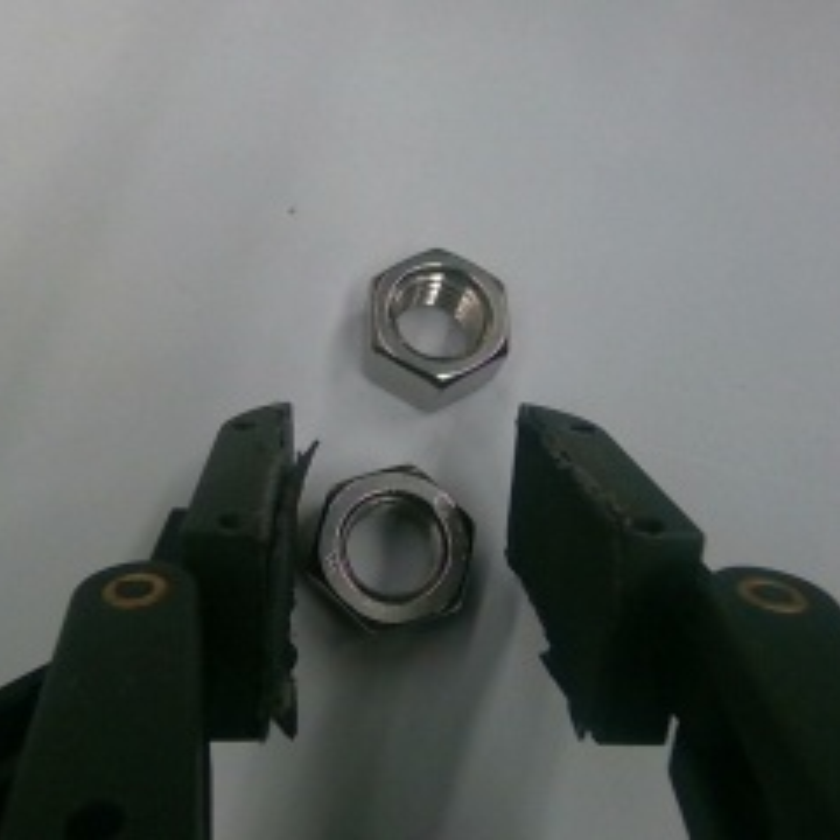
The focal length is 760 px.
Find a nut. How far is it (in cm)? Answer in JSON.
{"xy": [435, 281], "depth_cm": 11.8}
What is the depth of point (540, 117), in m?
0.143
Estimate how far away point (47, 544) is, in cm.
11.3
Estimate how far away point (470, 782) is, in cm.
10.6
